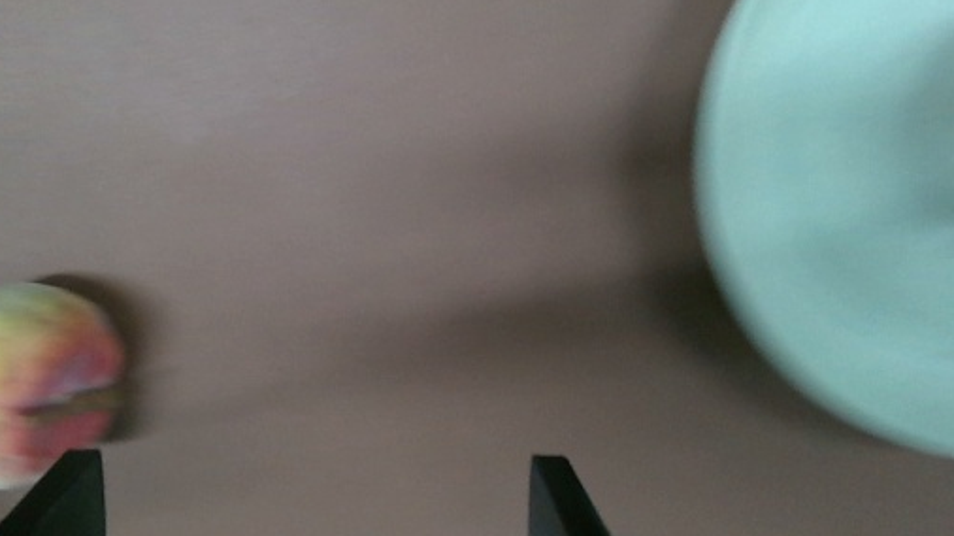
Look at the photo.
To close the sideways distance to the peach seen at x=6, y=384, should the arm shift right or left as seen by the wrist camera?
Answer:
left
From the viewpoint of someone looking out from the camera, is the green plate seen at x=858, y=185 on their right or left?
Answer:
right
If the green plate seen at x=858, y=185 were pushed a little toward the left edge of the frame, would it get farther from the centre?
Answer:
no
